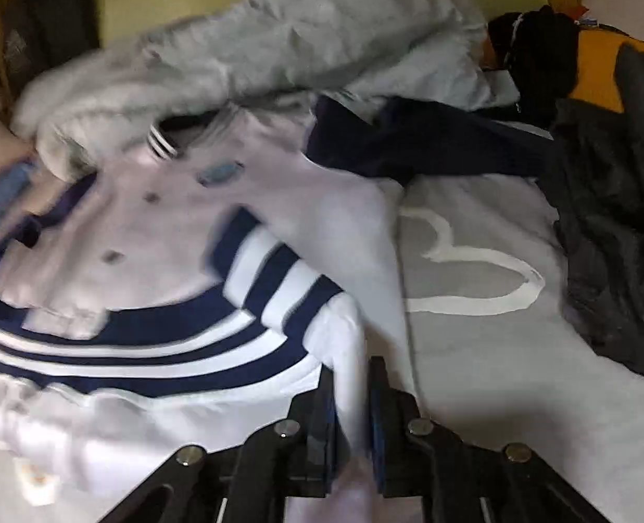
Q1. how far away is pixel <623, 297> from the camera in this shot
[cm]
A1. 10.8 cm.

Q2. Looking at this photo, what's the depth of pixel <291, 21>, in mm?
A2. 441 mm.

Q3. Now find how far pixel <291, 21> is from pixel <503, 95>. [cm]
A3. 38.8 cm.

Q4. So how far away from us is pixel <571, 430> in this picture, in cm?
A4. 10.5 cm.

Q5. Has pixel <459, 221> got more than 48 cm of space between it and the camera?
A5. No.

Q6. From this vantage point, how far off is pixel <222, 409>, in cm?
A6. 14.8 cm.

